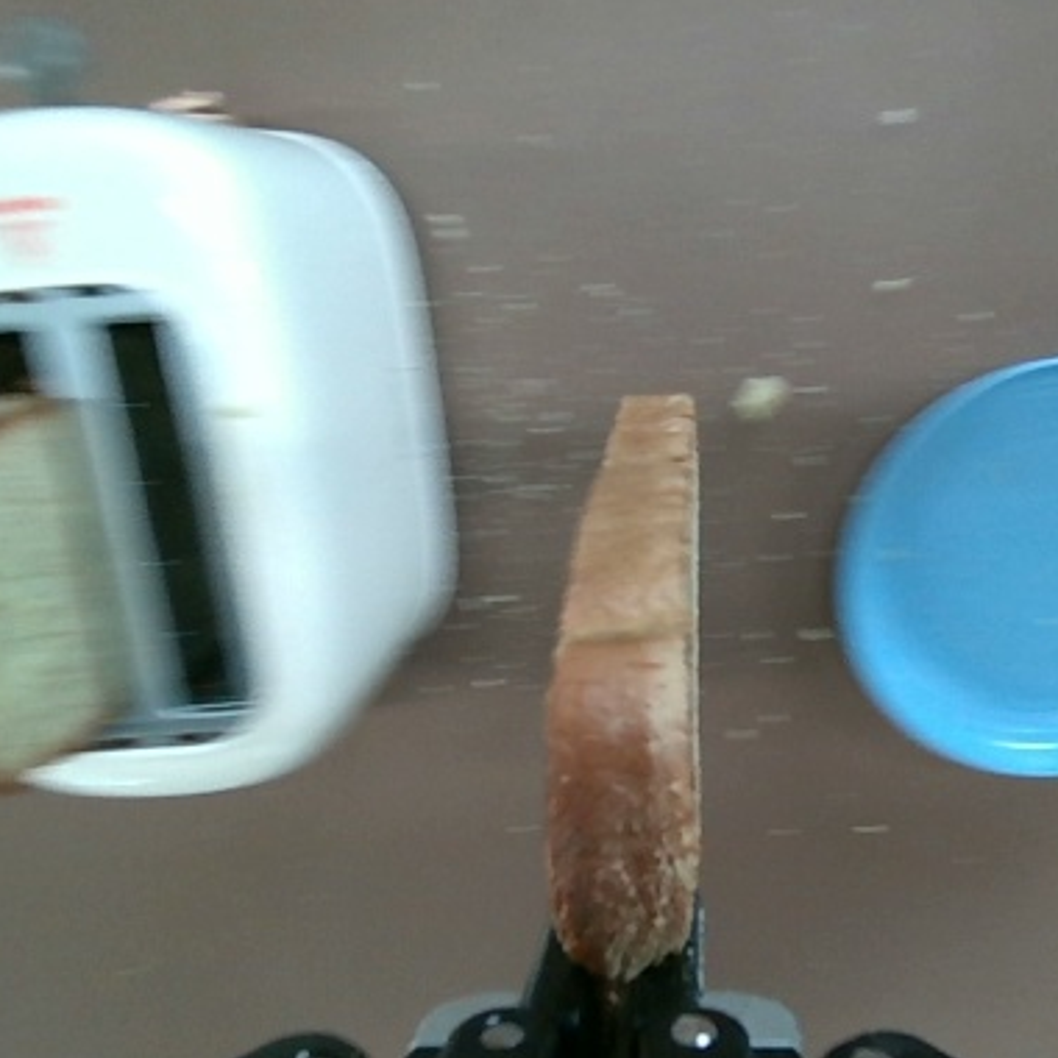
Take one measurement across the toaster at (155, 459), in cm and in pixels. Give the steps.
Real size ~ 21.5 cm
Endpoints: (99, 109), (208, 788)
Size in pixels = sqrt((208 - 99)**2 + (788 - 109)**2) = 688 px
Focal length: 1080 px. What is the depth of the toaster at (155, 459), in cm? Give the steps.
Depth = focal length * real size / size in pixels = 1080 * 21.5 / 688 = 33.8 cm
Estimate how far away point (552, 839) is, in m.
0.129
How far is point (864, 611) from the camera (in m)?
0.494
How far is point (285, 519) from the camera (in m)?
0.340
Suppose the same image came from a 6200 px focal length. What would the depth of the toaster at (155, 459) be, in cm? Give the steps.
Depth = focal length * real size / size in pixels = 6200 * 21.5 / 688 = 193.8 cm
